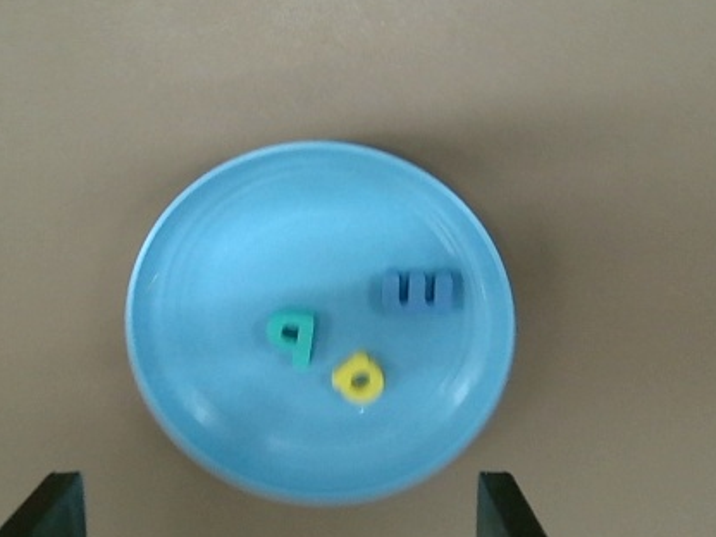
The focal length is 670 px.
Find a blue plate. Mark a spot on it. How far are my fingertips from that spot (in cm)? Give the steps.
Where the fingertips would meet: at (283, 487), depth ≈ 16.4 cm
Blue plate: at (338, 234), depth ≈ 34.7 cm
Ahead = object depth - fingertip depth = 34.7 - 16.4 = 18.3 cm
Right of the fingertips ≈ 1.7 cm
Down from the fingertips ≈ -6.2 cm
Straight-line distance = √(ahead² + right² + down²) = √(18.3² + 1.7² + (-6.2)²) = 19.4 cm
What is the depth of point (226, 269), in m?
0.354
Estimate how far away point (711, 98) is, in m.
0.328
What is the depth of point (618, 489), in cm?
38.6
